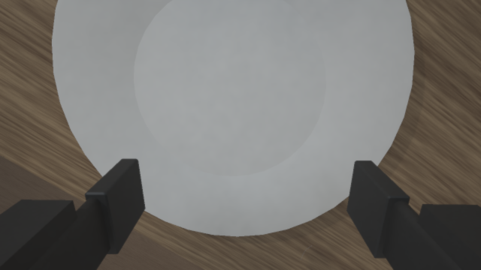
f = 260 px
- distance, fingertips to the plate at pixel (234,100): 0.09 m
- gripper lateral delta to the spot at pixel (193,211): left: 0.04 m
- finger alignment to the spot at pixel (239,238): left: 0.01 m / down: 0.11 m
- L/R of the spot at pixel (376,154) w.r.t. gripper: right
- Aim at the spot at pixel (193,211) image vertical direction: down
